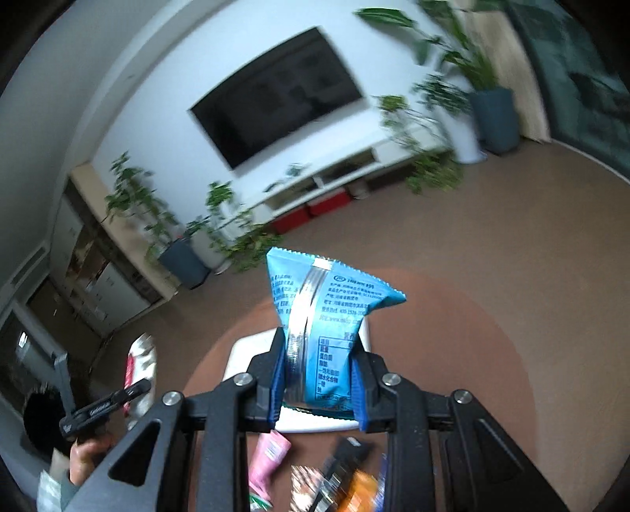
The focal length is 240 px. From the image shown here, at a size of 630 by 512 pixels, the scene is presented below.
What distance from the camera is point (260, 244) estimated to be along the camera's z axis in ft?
6.754

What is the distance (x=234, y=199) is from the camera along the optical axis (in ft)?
6.584

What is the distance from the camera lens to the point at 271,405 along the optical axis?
0.231 feet

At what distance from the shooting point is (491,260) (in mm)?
852

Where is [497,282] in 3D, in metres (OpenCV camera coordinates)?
(0.724, 0.035, 0.773)

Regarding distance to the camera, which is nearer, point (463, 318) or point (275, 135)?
point (463, 318)

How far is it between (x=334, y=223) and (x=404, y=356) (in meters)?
1.569

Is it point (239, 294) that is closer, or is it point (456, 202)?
point (456, 202)

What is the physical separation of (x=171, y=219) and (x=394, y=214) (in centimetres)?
209.7

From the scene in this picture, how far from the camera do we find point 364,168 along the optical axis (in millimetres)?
1660

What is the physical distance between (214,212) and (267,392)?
2250 mm

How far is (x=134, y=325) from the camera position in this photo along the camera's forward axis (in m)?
2.776

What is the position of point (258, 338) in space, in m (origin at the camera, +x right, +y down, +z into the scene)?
(-0.111, 0.125, 0.444)

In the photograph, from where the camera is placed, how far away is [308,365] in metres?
0.100

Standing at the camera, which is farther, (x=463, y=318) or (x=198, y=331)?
(x=198, y=331)

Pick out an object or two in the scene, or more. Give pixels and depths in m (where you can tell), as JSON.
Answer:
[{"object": "white tray", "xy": [245, 355]}, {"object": "pink packet", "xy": [267, 460], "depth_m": 0.236}, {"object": "blue snack packet", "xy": [334, 291], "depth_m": 0.112}]

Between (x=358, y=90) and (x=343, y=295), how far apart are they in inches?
81.46

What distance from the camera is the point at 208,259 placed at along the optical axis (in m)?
2.241
